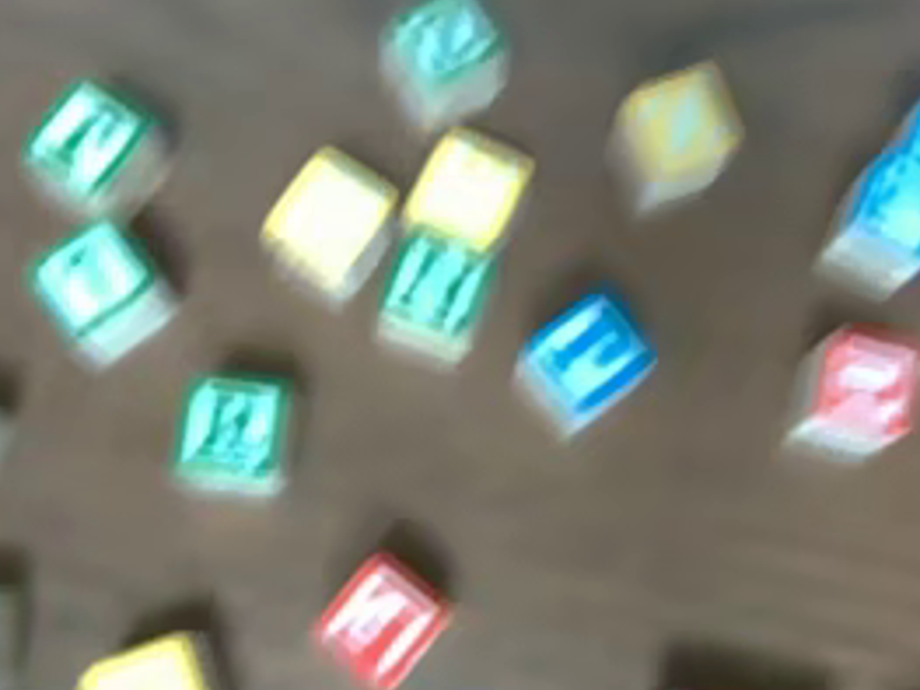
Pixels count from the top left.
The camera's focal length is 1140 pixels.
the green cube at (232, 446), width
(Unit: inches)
1.3 inches

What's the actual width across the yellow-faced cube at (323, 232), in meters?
0.035 meters

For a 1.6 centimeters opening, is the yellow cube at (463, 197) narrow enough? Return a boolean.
false

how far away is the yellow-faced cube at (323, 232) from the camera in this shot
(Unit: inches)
14.2 inches

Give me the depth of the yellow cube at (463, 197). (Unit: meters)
0.366 meters

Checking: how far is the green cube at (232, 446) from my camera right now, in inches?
13.7 inches

